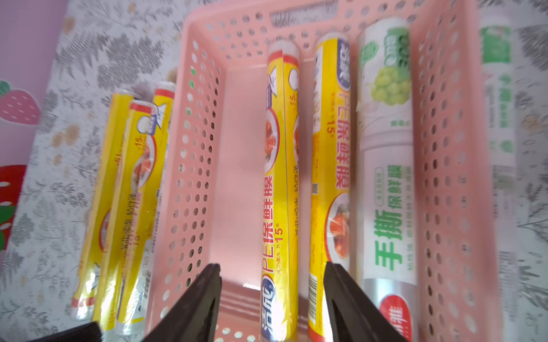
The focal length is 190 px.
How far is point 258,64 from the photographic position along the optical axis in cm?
26.6

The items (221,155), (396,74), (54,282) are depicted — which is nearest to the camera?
(396,74)

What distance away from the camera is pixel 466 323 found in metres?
0.14

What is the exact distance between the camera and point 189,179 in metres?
0.21

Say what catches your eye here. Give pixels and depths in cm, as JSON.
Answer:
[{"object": "yellow roll", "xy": [278, 207], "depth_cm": 19.9}]

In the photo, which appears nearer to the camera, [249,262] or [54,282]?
[249,262]

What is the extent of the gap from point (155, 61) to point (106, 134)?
0.14m

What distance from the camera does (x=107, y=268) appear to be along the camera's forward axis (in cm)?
25.4

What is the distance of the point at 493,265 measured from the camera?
0.12m

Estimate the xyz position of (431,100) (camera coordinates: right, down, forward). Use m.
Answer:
(0.147, -0.057, 0.174)

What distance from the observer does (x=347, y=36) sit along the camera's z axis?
0.21 m

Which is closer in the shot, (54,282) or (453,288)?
(453,288)

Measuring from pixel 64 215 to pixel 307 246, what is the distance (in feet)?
1.36

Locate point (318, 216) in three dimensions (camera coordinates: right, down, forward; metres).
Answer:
(0.048, 0.044, 0.190)

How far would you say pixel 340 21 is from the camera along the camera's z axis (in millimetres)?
200

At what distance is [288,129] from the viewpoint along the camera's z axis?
8.23 inches

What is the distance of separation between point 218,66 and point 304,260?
255 millimetres

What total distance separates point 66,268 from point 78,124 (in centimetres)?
23.2
